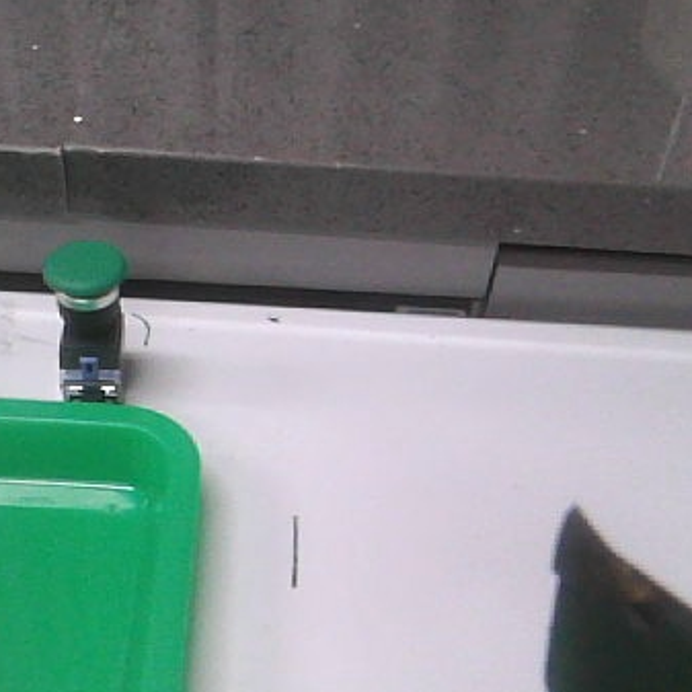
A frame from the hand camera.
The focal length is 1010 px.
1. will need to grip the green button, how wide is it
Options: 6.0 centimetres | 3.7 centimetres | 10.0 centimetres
3.7 centimetres
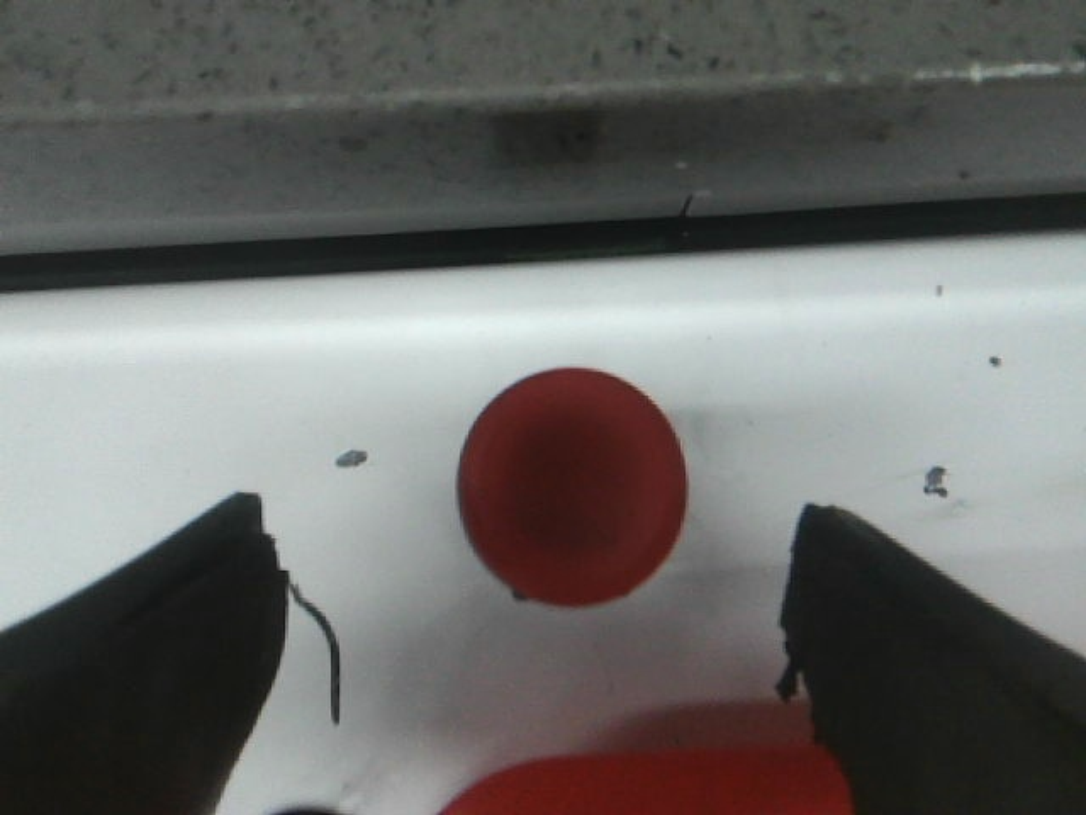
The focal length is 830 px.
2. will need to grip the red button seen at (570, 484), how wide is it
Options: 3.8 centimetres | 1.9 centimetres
3.8 centimetres
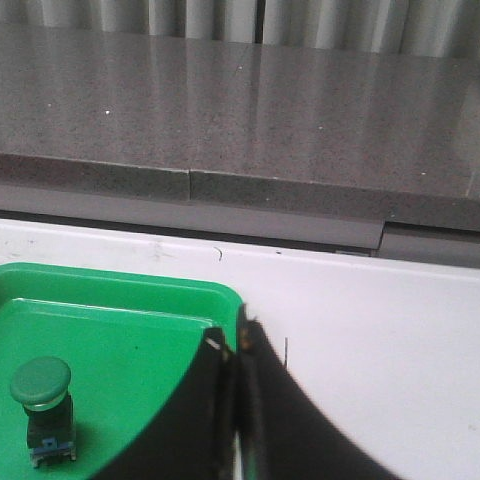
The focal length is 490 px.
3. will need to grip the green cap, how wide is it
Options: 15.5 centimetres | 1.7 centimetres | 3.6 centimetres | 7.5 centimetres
3.6 centimetres
